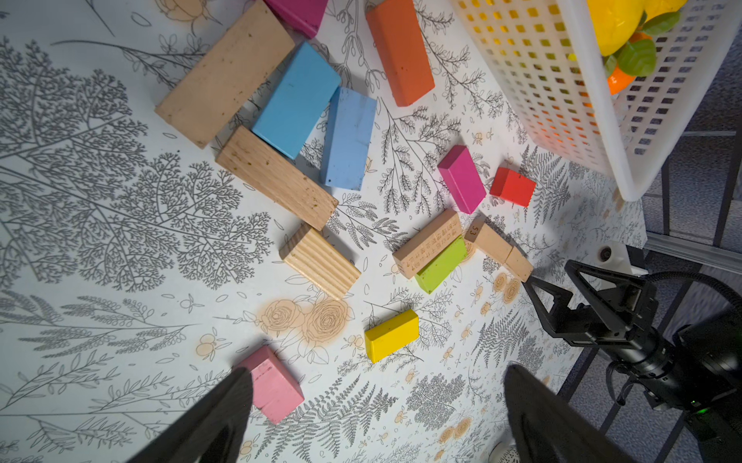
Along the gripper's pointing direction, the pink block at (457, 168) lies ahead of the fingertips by 0.17 m.
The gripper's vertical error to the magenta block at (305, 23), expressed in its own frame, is 0.12 m up.
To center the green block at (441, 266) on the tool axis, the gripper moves 0.07 m right and 0.06 m down.
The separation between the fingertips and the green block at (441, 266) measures 0.18 m.
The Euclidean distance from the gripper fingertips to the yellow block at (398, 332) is 0.17 m.
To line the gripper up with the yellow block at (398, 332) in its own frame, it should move 0.02 m right and 0.11 m down.
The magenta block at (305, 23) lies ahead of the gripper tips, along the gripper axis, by 0.11 m.
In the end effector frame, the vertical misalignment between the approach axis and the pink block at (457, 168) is 0.03 m up.
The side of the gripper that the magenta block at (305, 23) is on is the left.
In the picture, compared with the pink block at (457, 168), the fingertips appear lower.
